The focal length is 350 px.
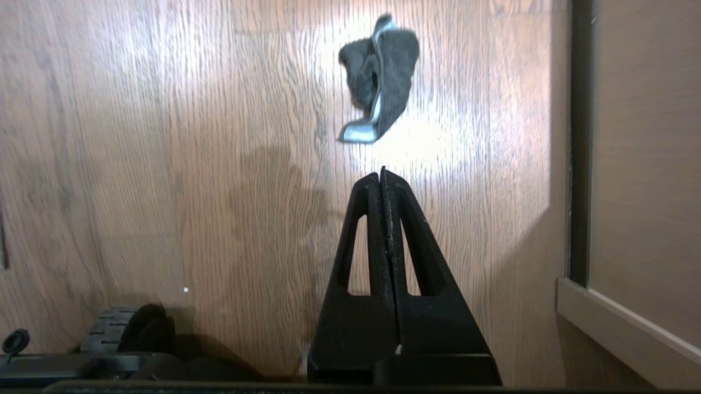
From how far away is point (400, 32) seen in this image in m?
0.479

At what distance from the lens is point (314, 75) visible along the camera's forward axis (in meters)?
0.537

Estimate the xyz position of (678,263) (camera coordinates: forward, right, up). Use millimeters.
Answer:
(370, 343, -74)

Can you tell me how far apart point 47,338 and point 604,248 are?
86.4 centimetres

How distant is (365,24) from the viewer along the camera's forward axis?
53.1 centimetres

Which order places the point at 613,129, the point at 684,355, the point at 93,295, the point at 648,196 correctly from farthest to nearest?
1. the point at 93,295
2. the point at 613,129
3. the point at 648,196
4. the point at 684,355

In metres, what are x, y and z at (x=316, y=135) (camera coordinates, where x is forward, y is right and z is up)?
(0.545, -0.055, 0.090)

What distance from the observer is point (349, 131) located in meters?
0.541

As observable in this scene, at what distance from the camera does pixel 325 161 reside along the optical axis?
54.9cm

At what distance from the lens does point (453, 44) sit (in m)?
0.536

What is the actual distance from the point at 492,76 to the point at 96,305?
725mm

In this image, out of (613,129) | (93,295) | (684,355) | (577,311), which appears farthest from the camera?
(93,295)

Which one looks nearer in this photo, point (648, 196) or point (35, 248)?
point (648, 196)

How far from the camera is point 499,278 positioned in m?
0.570

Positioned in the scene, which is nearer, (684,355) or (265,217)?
(684,355)

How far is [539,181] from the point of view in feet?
1.814

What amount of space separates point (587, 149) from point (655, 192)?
0.409 ft

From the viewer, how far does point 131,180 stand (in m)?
0.550

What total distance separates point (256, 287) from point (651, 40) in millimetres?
605

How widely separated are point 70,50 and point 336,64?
0.401 m

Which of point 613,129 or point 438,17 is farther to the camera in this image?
point 438,17

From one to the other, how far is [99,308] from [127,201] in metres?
0.186

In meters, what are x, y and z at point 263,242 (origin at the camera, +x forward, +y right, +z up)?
(0.561, -0.141, -0.076)
